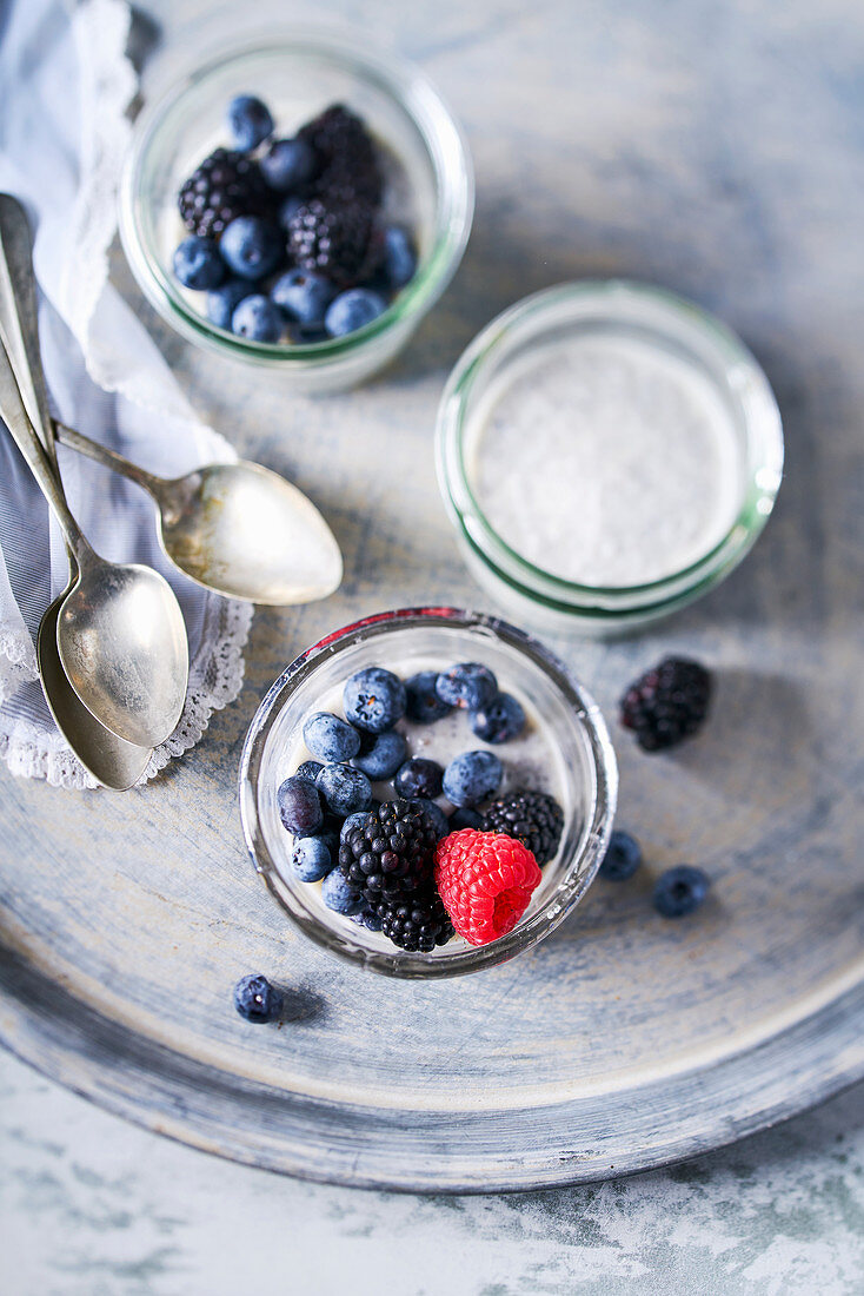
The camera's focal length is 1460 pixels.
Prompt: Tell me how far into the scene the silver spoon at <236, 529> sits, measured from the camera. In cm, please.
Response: The depth is 34.7 cm.

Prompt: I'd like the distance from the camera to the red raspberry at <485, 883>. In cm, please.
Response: Somewhere near 29.3 cm.

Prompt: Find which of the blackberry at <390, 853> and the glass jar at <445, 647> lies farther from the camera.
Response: The glass jar lies farther out.

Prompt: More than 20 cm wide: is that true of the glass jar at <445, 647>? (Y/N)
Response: N

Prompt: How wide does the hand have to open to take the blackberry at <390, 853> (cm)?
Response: 2.1 cm or so.

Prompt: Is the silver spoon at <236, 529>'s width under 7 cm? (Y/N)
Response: Y

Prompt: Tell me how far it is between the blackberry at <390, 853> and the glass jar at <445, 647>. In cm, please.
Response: It's about 6.4 cm.

